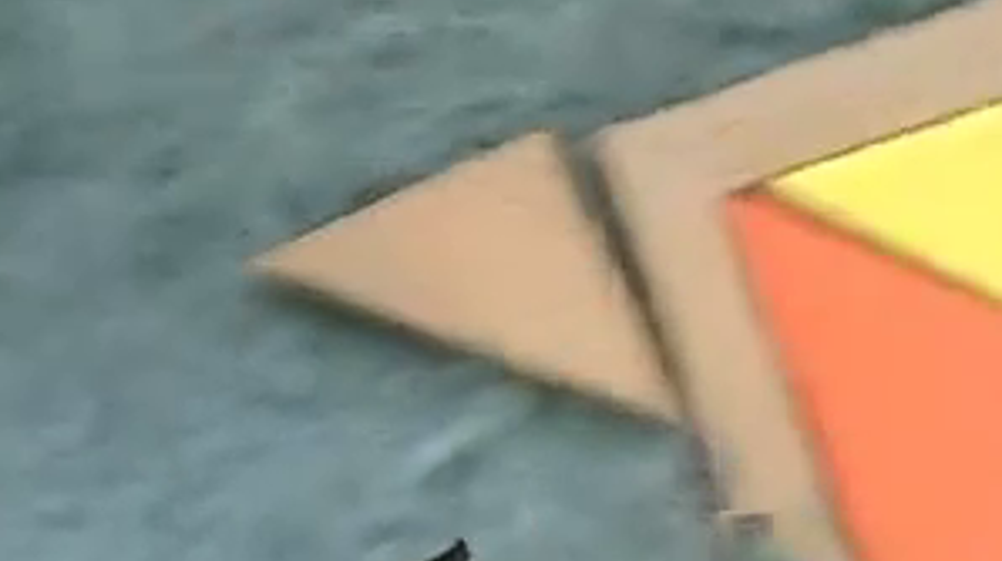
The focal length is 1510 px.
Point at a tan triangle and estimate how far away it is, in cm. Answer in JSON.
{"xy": [485, 256], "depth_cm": 16.0}
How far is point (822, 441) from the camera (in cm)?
16.3
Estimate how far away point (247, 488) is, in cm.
17.5
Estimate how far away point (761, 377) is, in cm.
16.2
